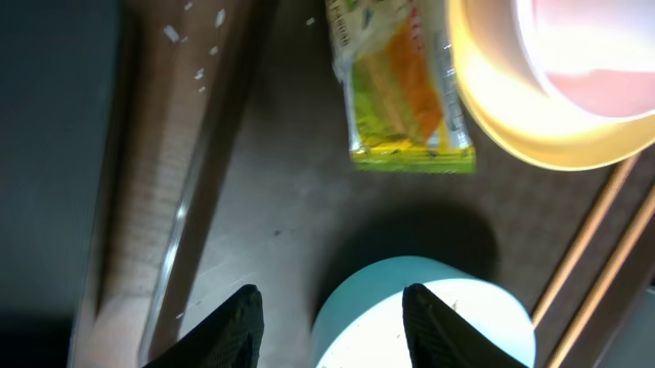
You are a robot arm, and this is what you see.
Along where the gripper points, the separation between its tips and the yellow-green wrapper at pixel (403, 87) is 3.1 inches.
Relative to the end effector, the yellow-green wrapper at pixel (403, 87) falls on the right.
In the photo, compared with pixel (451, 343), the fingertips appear higher.
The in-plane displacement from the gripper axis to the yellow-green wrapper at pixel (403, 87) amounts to 1.3 inches right and 1.8 inches up.
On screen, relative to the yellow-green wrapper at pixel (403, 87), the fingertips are lower.
